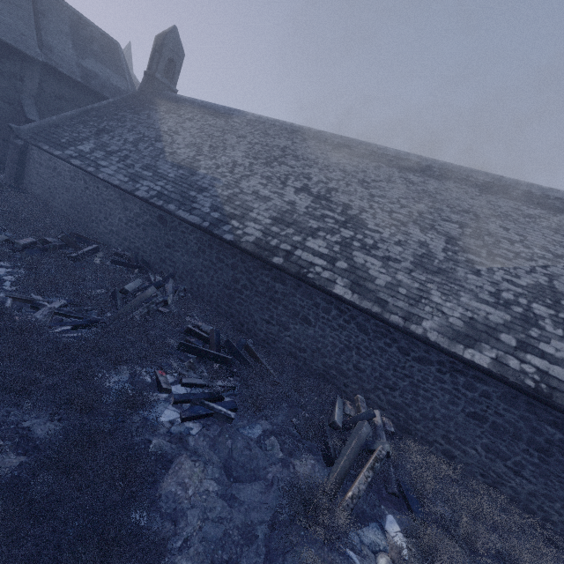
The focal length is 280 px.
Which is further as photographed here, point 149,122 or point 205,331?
point 149,122

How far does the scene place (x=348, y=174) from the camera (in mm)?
12156

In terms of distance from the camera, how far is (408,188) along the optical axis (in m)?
11.5

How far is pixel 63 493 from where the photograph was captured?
3332 mm

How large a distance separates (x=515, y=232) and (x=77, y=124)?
2221 centimetres

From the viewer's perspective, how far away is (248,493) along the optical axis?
4.52 metres

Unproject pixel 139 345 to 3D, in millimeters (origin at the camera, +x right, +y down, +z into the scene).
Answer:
(-3344, 1480, 6625)

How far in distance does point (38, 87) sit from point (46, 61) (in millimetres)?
1582

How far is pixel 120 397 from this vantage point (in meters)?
5.13

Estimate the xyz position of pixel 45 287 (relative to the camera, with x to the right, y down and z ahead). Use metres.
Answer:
(-6.22, 0.15, 7.42)

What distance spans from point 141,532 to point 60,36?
26.7 meters

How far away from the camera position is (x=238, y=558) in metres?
3.64

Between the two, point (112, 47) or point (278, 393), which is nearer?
point (278, 393)

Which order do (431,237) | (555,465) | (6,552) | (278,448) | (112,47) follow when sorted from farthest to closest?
(112,47) > (431,237) > (555,465) > (278,448) > (6,552)

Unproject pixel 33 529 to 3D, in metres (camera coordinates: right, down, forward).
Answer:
(-2.58, 2.57, 2.93)

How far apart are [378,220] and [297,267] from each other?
373cm

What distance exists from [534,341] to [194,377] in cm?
807

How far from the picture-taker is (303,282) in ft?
27.2

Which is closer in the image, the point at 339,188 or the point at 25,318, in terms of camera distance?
the point at 25,318

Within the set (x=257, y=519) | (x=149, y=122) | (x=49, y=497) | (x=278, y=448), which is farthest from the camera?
(x=149, y=122)

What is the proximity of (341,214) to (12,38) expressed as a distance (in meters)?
20.3

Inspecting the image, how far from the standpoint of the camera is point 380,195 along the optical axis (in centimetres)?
1111

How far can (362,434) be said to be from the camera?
6.13 m
